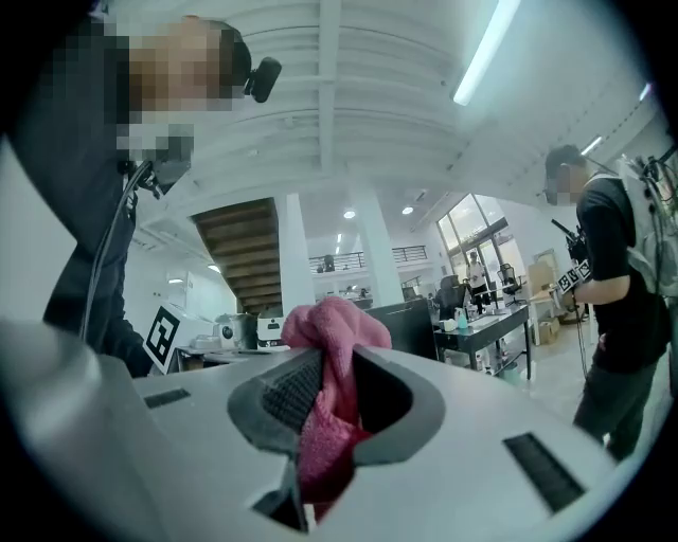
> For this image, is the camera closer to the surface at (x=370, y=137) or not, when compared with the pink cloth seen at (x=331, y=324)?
no
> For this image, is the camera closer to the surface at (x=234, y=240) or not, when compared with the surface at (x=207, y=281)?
yes
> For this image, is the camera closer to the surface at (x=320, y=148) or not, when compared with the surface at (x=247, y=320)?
yes
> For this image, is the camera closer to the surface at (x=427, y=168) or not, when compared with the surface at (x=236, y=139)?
no
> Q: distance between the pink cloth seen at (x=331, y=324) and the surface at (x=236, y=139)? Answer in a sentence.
I get 2.01 meters.
